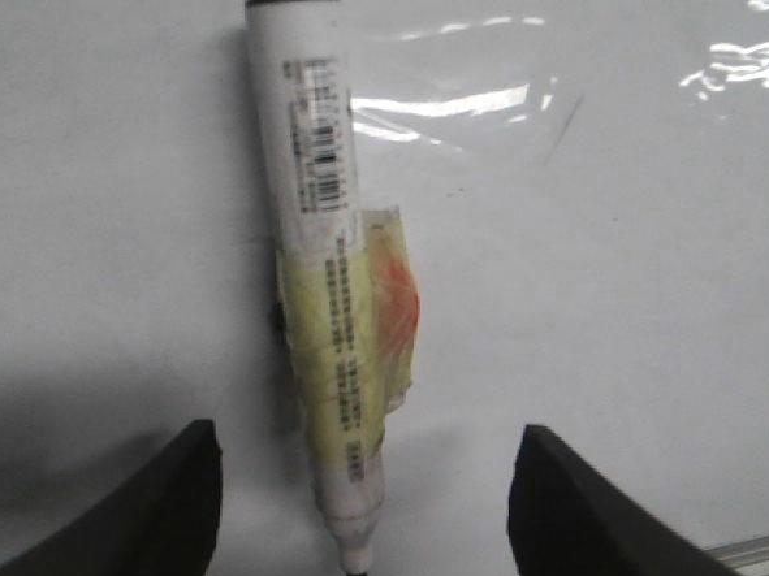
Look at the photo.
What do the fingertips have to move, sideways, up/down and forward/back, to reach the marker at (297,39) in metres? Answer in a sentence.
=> Head 0.011 m left, 0.072 m up and 0.010 m forward.
